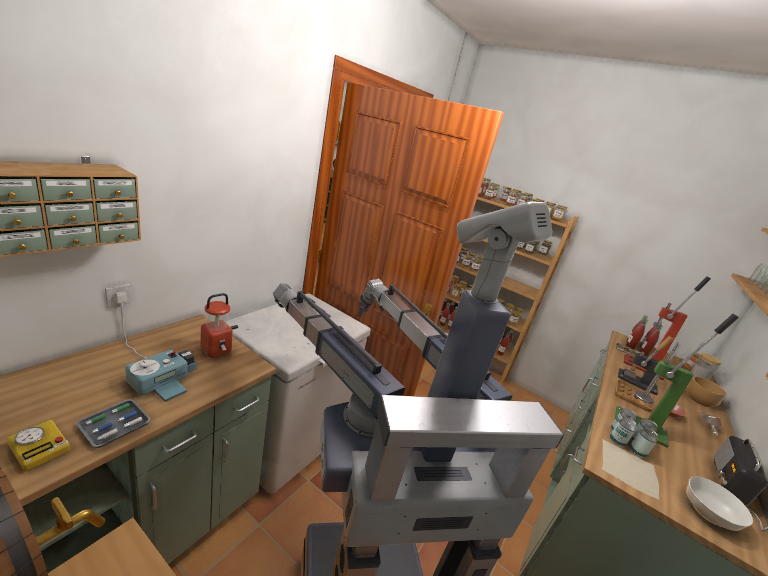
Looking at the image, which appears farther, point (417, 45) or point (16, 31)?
point (417, 45)

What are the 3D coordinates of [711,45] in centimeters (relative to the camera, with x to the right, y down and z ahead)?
(166.6, -123.4, 188.2)

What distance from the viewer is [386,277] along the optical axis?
206.4 centimetres

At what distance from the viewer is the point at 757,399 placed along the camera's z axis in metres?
1.824

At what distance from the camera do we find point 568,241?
289.4 cm

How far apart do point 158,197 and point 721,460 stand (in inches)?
99.26

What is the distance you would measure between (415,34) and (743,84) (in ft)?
6.424

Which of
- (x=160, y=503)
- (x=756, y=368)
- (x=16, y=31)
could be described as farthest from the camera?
(x=756, y=368)

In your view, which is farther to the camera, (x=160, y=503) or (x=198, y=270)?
(x=198, y=270)

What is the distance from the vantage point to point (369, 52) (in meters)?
2.011

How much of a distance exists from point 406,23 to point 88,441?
2475mm

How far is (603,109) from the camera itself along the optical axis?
257.7 centimetres

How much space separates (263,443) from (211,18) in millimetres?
1748

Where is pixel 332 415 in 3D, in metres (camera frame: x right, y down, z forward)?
(-0.149, 0.370, 1.073)

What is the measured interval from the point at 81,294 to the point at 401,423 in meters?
1.294

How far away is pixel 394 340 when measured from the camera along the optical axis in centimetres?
213.2

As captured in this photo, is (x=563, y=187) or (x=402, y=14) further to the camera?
(x=563, y=187)

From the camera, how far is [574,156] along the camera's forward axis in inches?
107.85

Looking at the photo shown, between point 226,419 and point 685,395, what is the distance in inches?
95.57

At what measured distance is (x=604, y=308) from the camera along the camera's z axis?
9.389 ft

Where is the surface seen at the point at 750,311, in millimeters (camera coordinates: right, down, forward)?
(2339, 150, 2361)

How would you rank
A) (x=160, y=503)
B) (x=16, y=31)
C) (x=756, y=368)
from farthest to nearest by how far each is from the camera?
(x=756, y=368)
(x=160, y=503)
(x=16, y=31)

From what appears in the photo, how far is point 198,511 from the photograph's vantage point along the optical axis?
5.060 ft
